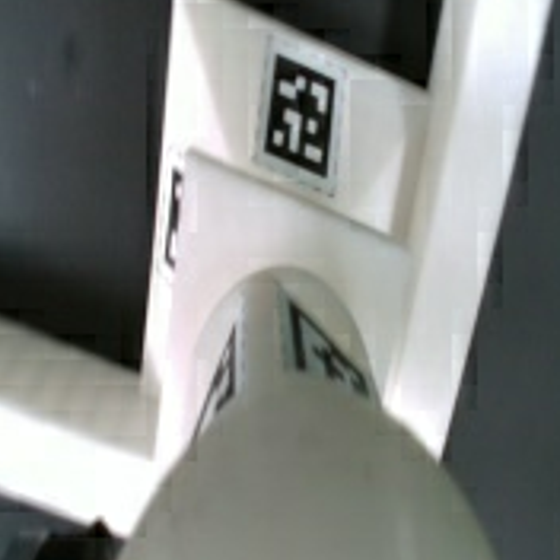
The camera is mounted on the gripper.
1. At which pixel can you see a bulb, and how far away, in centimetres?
(x=300, y=494), 6.2 centimetres
